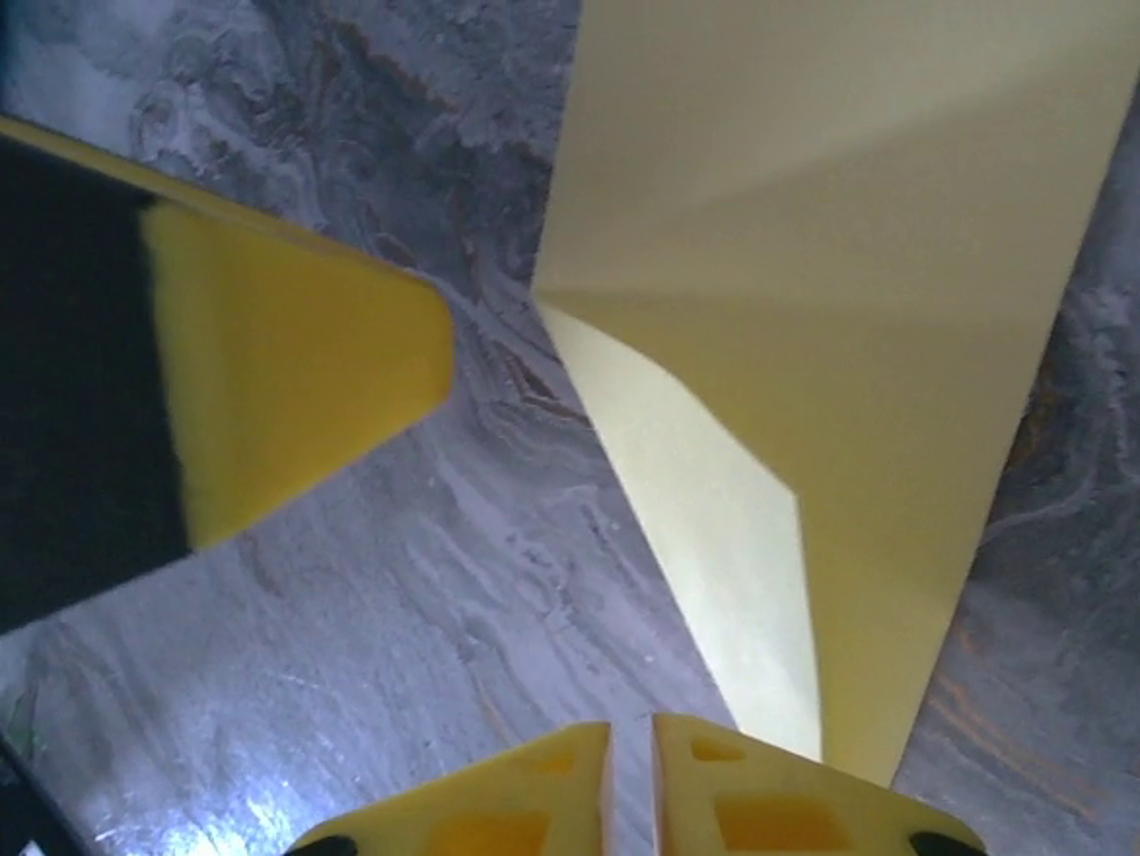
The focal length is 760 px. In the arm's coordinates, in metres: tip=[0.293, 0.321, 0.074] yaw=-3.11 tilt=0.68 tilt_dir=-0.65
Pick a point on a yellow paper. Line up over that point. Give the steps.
Yellow paper: at (819, 203)
Where the gripper would land: (787, 651)
Error right in the picture ≈ 0.008 m
Error up in the picture ≈ 0.080 m
Picture right, in the arm's axes = (cos(yaw), sin(yaw)) = (cos(-3.11), sin(-3.11)) = (-1.000, -0.032)
Picture up, in the arm's axes = (-sin(yaw), cos(yaw)) = (0.032, -1.000)
Move = error right × picture right + error up × picture up = 0.008 × (-1.000, -0.032) + 0.080 × (0.032, -1.000) = (-0.005, -0.080) m
Goal = tip + move = (0.293, 0.321) + (-0.005, -0.080) = (0.288, 0.241) m
Distance to move = √((-0.005)² + (-0.080)²) = 0.080 m
Lined up before the move (within 0.02 m)? 0.080 ≥ 0.02, so no
